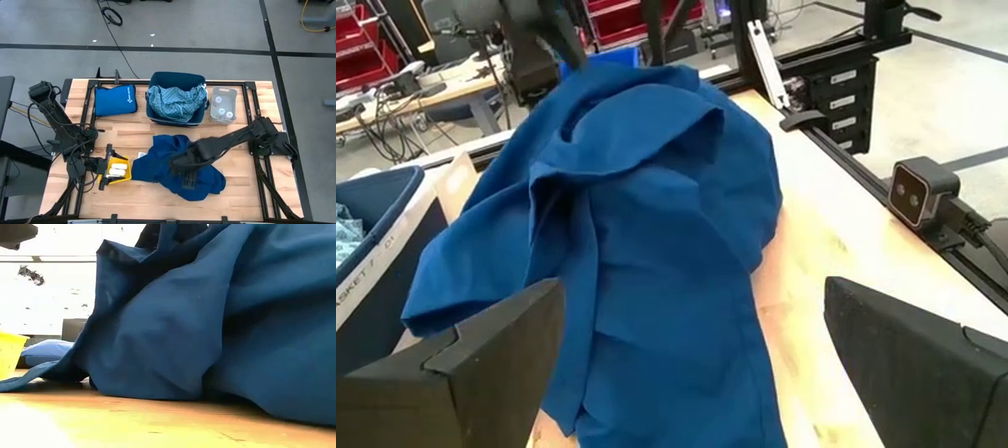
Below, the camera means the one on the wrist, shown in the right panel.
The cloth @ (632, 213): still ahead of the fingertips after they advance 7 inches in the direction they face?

No

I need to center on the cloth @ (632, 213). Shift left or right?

left

